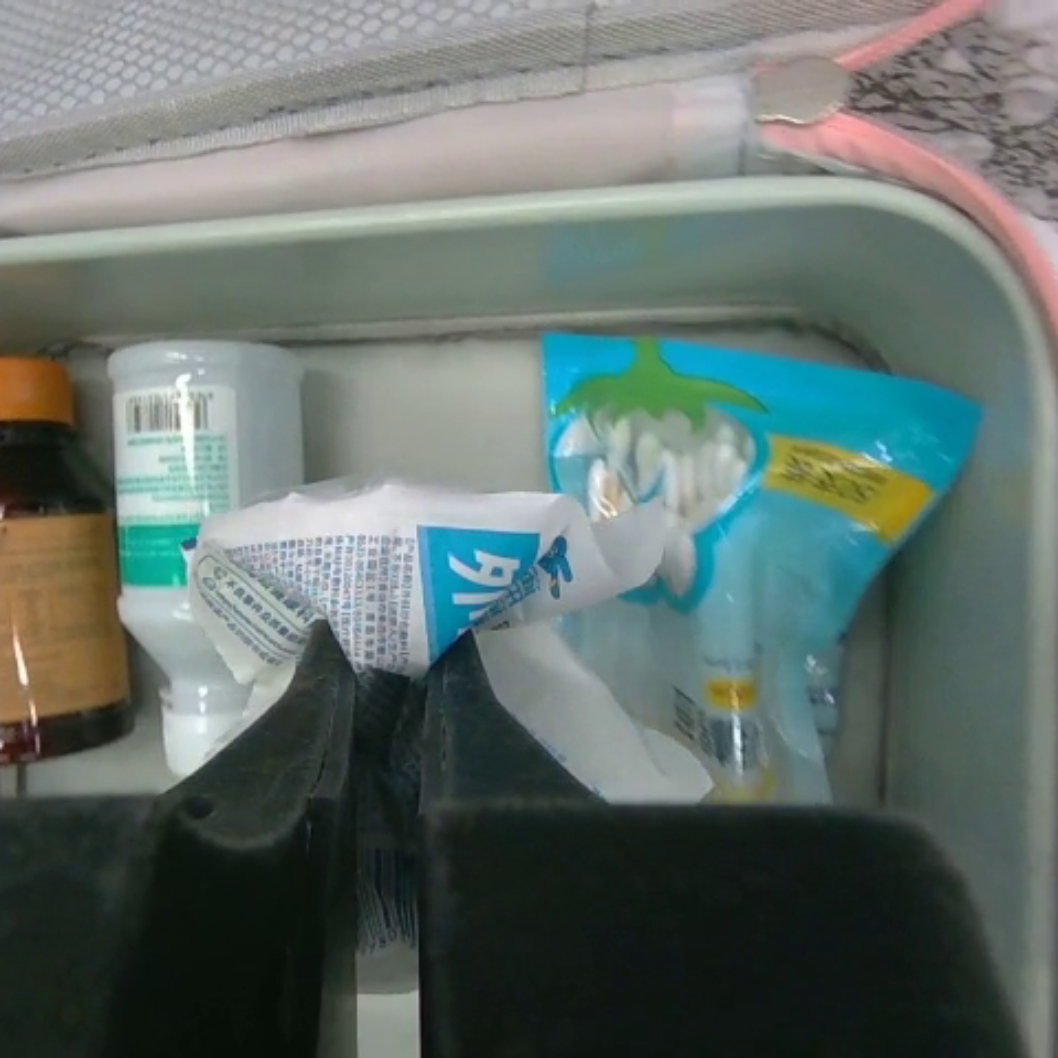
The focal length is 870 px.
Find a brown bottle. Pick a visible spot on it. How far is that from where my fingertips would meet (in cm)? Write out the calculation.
Where the fingertips would meet: pixel (407, 648), depth ≈ 14.9 cm
Brown bottle: pixel (23, 519), depth ≈ 20.6 cm
Ahead = object depth - fingertip depth = 20.6 - 14.9 = 5.7 cm
Right of the fingertips ≈ -9.4 cm
Down from the fingertips ≈ -2.3 cm
Total distance = √(ahead² + right² + down²) = √(5.7² + (-9.4)² + (-2.3)²) = 11.2 cm
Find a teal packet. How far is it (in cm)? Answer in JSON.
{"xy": [792, 472], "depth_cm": 16.7}
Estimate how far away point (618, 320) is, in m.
0.203
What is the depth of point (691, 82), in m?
0.135
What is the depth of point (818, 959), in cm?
3.0
